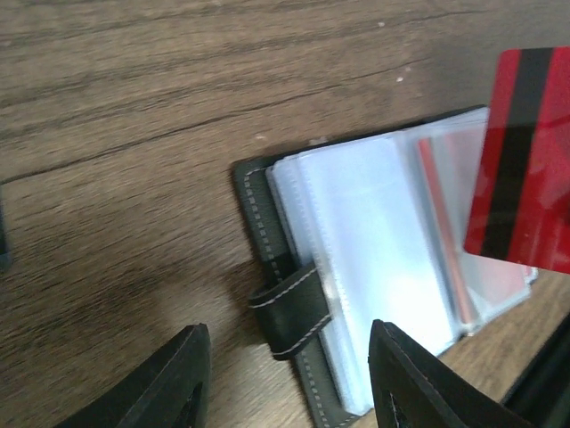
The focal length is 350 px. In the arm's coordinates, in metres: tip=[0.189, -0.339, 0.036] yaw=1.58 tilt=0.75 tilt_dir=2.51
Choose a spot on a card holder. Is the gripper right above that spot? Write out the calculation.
Card holder: pixel (289, 308)
Going straight down, the gripper lands at: (271, 336)
Error right in the picture ≈ 0.006 m
Error up in the picture ≈ 0.008 m
Picture right, in the arm's axes = (cos(yaw), sin(yaw)) = (cos(1.58), sin(1.58)) = (-0.009, 1.000)
Picture up, in the arm's axes = (-sin(yaw), cos(yaw)) = (-1.000, -0.009)
Move = error right × picture right + error up × picture up = 0.006 × (-0.009, 1.000) + 0.008 × (-1.000, -0.009) = (-0.008, 0.006) m
Target = tip + move = (0.189, -0.339) + (-0.008, 0.006) = (0.181, -0.333) m
Length of the move = √((-0.008)² + 0.006²) = 0.010 m
Lined up (within 0.02 m)? 0.010 < 0.02, so yes
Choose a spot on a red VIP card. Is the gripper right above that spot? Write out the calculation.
Red VIP card: pixel (519, 218)
Going straight down, the gripper lands at: (271, 336)
Error right in the picture ≈ 0.103 m
Error up in the picture ≈ 0.039 m
Picture right, in the arm's axes = (cos(yaw), sin(yaw)) = (cos(1.58), sin(1.58)) = (-0.009, 1.000)
Picture up, in the arm's axes = (-sin(yaw), cos(yaw)) = (-1.000, -0.009)
Move = error right × picture right + error up × picture up = 0.103 × (-0.009, 1.000) + 0.039 × (-1.000, -0.009) = (-0.040, 0.103) m
Target = tip + move = (0.189, -0.339) + (-0.040, 0.103) = (0.149, -0.236) m
Length of the move = √((-0.040)² + 0.103²) = 0.110 m
Lined up (within 0.02 m)? 0.110 ≥ 0.02, so no
